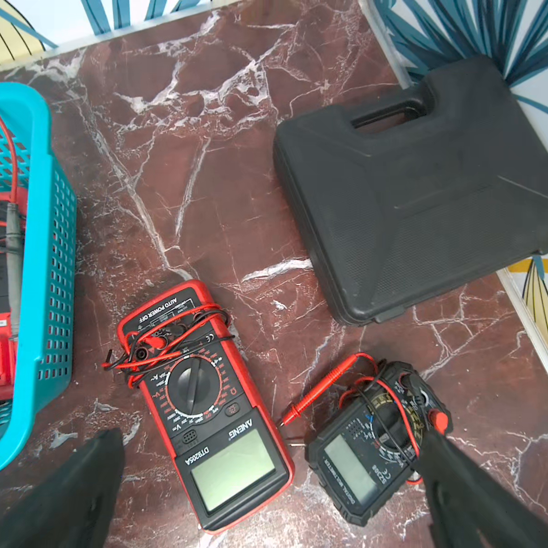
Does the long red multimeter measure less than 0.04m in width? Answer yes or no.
no
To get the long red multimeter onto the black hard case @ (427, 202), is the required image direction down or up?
up
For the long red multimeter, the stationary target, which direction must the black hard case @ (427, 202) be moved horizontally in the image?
left
